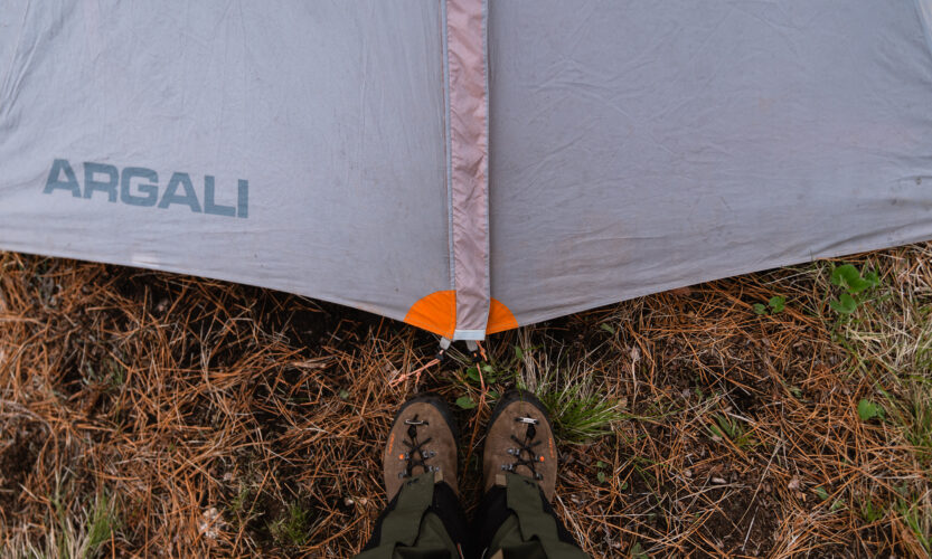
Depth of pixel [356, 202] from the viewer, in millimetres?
820 mm
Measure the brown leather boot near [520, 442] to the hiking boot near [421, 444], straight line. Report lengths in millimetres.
168 mm
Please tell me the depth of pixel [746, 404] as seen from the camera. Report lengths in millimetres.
984 mm
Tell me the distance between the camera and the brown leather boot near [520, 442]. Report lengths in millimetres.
959 mm
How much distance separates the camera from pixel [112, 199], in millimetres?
844 mm
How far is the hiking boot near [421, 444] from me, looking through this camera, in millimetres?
955 mm
